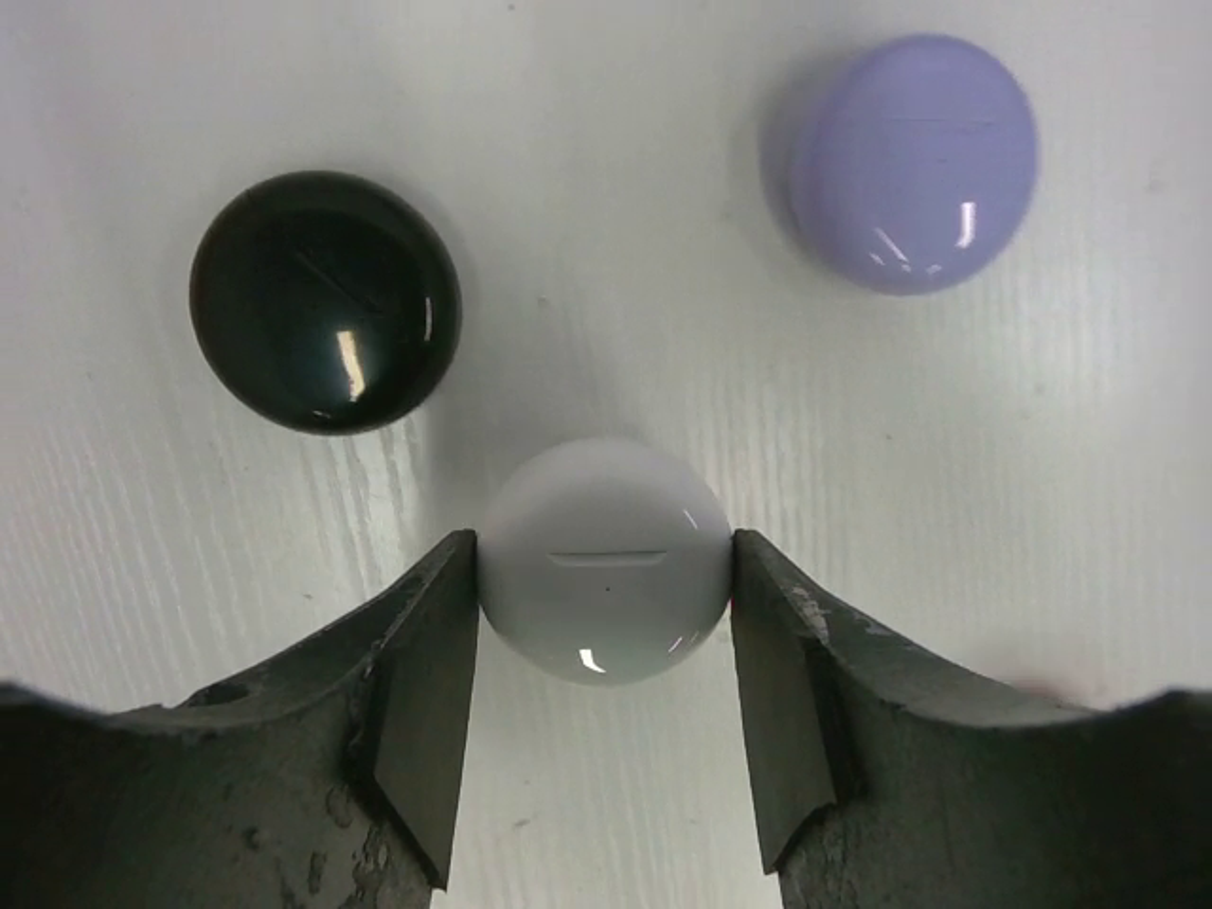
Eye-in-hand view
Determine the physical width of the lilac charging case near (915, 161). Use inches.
1.9 inches
